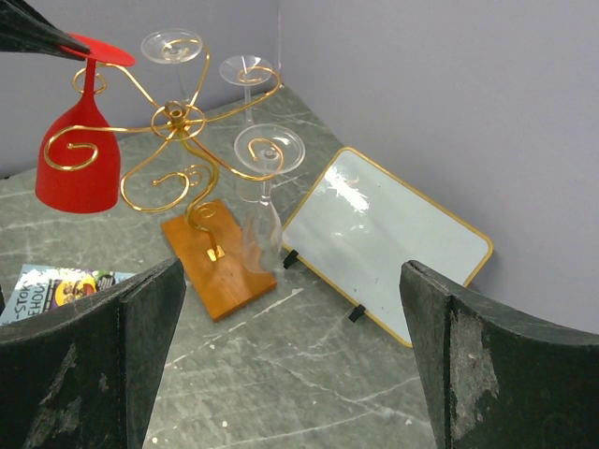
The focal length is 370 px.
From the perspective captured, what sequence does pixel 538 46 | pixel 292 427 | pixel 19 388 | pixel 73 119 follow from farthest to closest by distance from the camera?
pixel 292 427, pixel 538 46, pixel 73 119, pixel 19 388

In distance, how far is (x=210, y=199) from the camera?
0.730m

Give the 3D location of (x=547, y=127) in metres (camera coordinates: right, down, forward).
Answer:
(0.296, -0.115, 0.446)

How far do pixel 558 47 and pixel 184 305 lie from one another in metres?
0.618

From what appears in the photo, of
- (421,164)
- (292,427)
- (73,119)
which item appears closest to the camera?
(73,119)

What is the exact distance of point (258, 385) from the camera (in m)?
0.548

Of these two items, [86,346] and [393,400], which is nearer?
[86,346]

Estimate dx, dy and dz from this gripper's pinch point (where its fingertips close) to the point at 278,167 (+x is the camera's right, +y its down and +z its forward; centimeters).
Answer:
(-2.3, -6.8, 19.8)

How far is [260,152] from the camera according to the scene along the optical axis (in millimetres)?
358

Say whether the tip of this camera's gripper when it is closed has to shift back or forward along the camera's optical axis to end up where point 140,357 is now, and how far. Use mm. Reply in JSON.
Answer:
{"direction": "back", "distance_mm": 43}

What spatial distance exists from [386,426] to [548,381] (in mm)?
545

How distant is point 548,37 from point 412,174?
0.318 m

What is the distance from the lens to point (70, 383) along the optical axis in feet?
0.241

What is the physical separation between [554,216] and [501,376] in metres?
0.502

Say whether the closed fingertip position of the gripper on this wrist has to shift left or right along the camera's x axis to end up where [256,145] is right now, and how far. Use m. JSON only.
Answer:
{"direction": "left", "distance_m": 0.046}

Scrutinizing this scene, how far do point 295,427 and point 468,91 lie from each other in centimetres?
53.8

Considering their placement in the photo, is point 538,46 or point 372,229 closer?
point 538,46

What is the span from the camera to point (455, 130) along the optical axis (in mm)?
566

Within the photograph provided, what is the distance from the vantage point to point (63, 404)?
7.1 cm

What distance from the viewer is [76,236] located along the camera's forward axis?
0.663 metres

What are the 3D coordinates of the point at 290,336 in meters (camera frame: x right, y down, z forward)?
(-0.026, 0.185, 0.593)

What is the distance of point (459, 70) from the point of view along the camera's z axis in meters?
0.519

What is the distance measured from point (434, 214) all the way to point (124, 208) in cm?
56.9

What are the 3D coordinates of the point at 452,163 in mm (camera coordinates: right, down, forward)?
(238, -96, 598)

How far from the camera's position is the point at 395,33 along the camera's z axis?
0.587 metres

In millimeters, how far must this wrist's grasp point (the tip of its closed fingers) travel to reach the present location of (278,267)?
517

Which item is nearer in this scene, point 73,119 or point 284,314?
point 73,119
